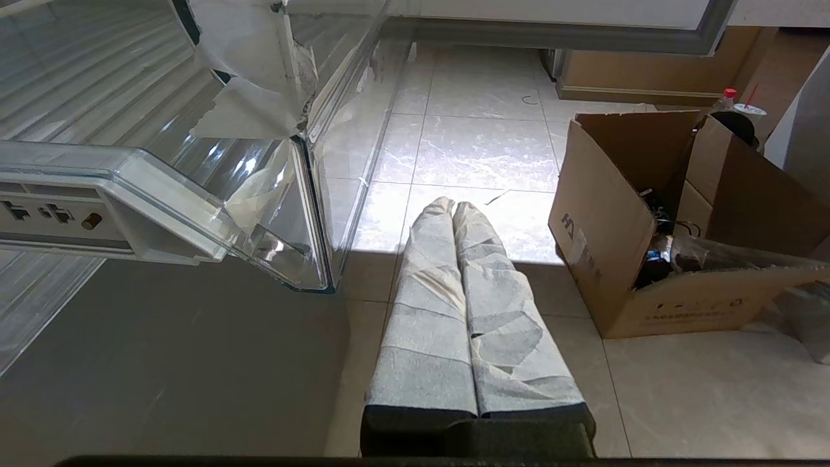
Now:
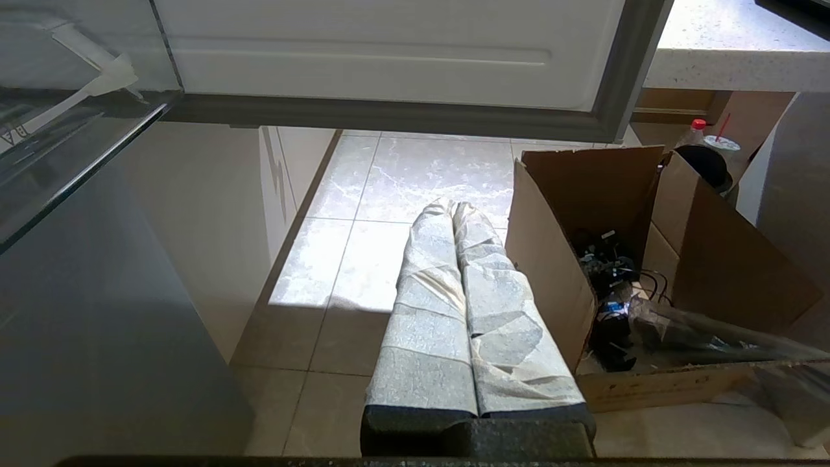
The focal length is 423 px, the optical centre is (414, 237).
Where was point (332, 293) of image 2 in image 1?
[400, 242]
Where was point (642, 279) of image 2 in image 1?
[676, 230]
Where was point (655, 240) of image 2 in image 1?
[689, 195]
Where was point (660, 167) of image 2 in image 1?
[695, 131]
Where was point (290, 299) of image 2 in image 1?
[363, 247]
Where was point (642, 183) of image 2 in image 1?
[679, 145]
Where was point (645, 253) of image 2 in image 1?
[679, 207]
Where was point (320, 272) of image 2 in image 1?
[387, 225]
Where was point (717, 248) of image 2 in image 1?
[748, 194]
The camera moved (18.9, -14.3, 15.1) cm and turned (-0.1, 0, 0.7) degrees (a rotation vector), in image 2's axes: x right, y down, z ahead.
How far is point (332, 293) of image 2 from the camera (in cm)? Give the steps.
Same point in image 1: (400, 242)
Lens distortion: small
Corrected for the turn = (400, 242) rotated by (0.1, 0, -0.7) degrees = (400, 241)
Parallax in x = 400 - 332 = 68 px
Pixels from centre = 400 - 414 = -14 px
Depth = (focal length * move right - pixels from centre * move ahead) / parallax = (423 * 18.9 - (-14) * 15.1) / 68 = (7994.7 - (-211.4)) / 68 = 8206.1 / 68 = 120.7 cm
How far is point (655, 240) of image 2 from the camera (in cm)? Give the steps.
Same point in image 1: (689, 195)
Lens distortion: small
Corrected for the turn = (689, 195) rotated by (0.1, 0, -0.7) degrees = (689, 191)
Parallax in y = 191 - 240 = -49 px
Pixels from centre = 191 - 237 = -46 px
Depth = (focal length * move down - pixels from centre * move ahead) / parallax = (423 * (-14.3) - (-46) * 15.1) / (-49) = (-6048.9 - (-694.6)) / (-49) = -5354.3 / (-49) = 109.3 cm
